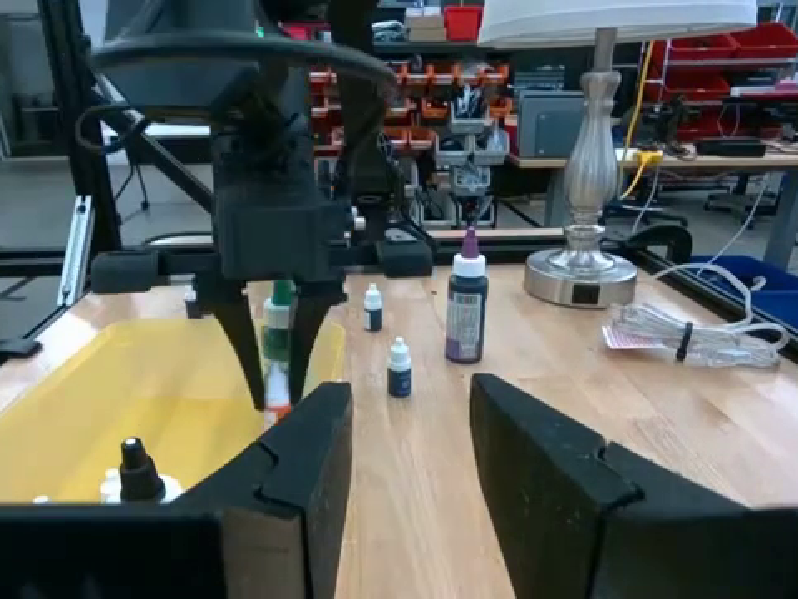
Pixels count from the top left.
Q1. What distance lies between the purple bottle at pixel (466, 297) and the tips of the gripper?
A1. approx 36.0 cm

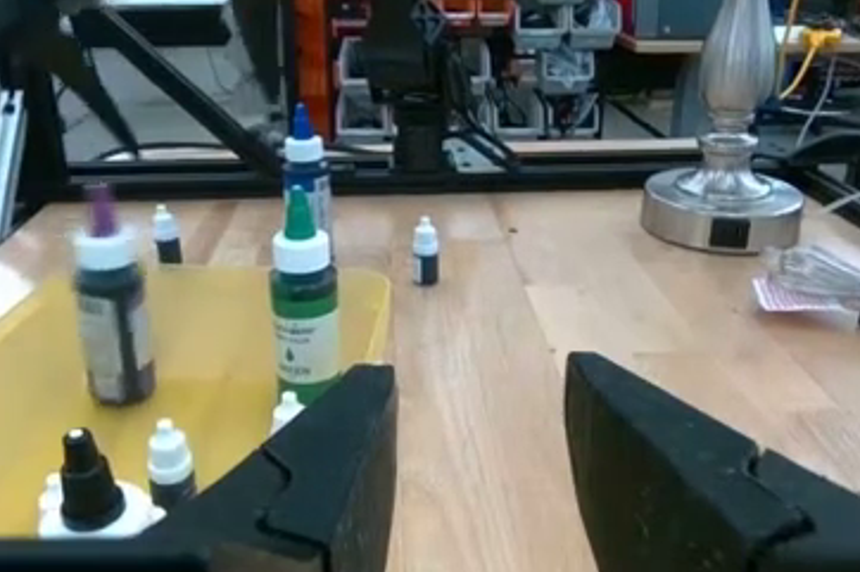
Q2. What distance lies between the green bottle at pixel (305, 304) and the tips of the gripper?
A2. approx 26.5 cm

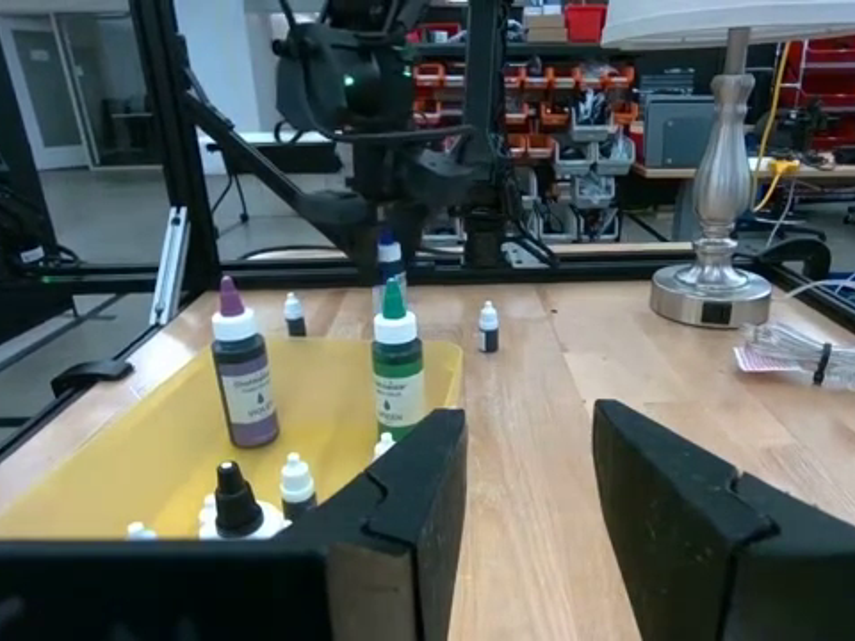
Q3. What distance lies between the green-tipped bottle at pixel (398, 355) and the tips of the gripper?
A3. approx 26.3 cm

